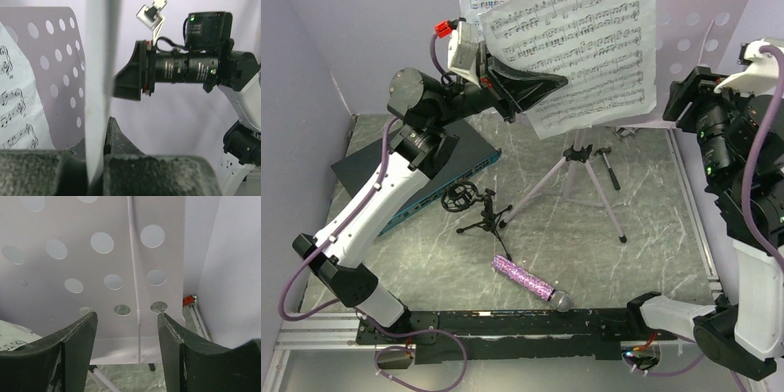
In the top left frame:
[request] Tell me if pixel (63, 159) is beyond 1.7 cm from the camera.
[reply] Yes.
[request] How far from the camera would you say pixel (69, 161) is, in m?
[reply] Depth: 0.037 m.
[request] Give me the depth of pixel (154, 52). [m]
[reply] Pixel (154, 52) sits about 0.292 m away.
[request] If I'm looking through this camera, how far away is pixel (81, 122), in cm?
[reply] I'd estimate 33.8 cm.
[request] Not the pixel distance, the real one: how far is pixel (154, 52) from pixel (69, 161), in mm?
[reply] They're about 275 mm apart.
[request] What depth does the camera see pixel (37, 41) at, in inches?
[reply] About 8.7 in.
